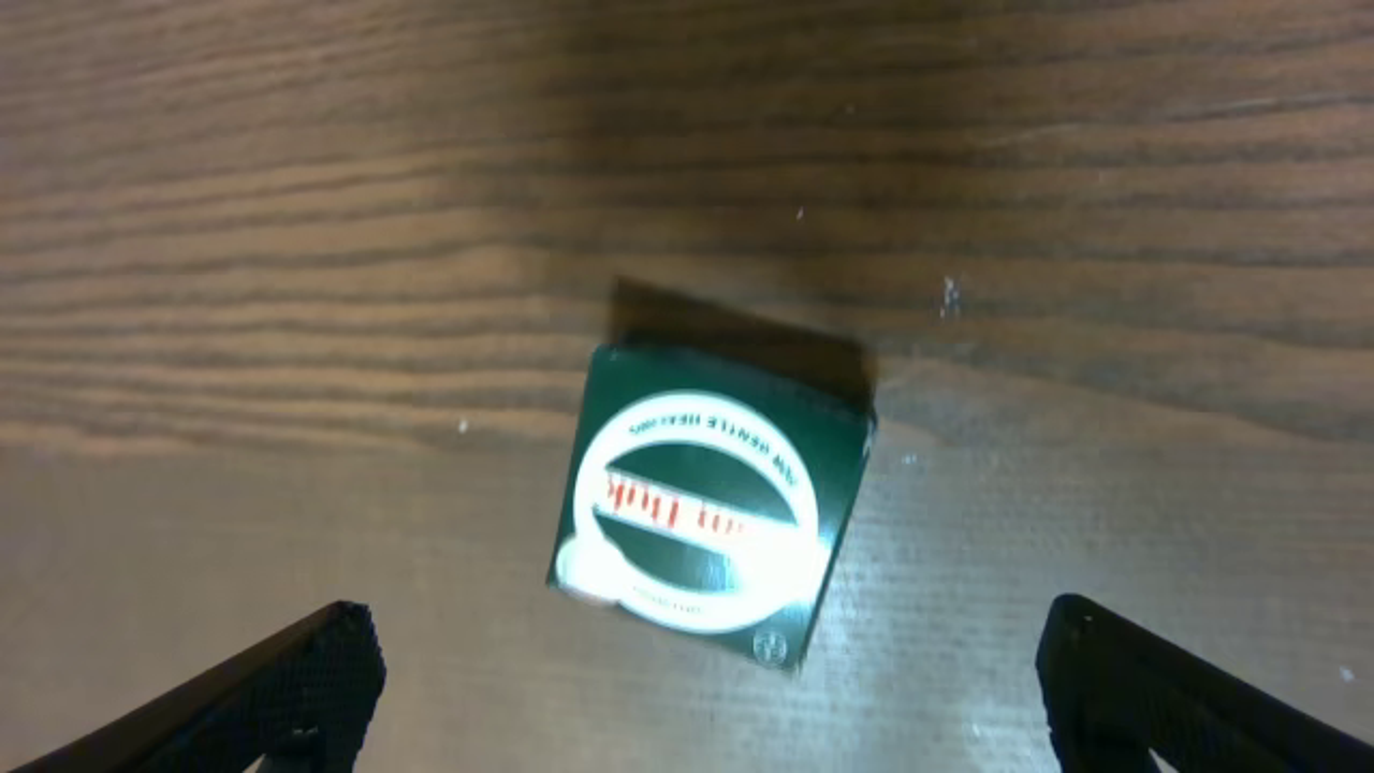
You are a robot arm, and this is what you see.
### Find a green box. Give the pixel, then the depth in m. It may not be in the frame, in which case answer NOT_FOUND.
x=713, y=499, 0.15 meters

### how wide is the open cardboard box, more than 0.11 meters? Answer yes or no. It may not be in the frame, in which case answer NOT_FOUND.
NOT_FOUND

